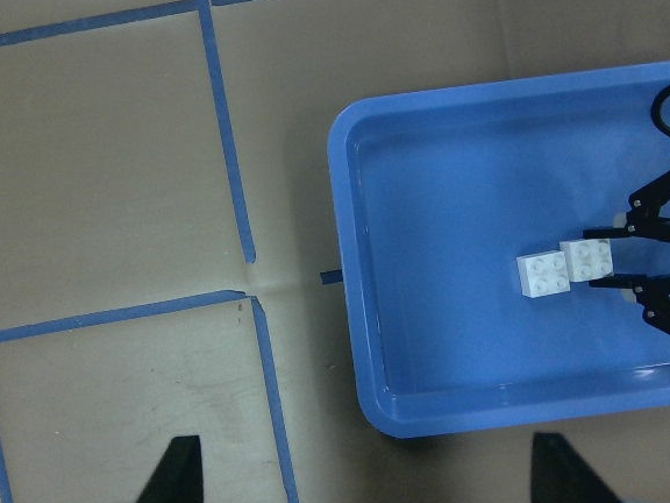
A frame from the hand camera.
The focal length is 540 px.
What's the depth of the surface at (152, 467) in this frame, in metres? ~0.457 metres
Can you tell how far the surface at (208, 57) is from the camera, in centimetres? ~43.9 centimetres
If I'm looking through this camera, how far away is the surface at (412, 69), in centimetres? ~44.1 centimetres
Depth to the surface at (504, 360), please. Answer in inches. ~17.9 inches
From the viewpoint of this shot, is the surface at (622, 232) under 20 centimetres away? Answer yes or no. No
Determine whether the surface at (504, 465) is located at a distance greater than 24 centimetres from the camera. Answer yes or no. Yes
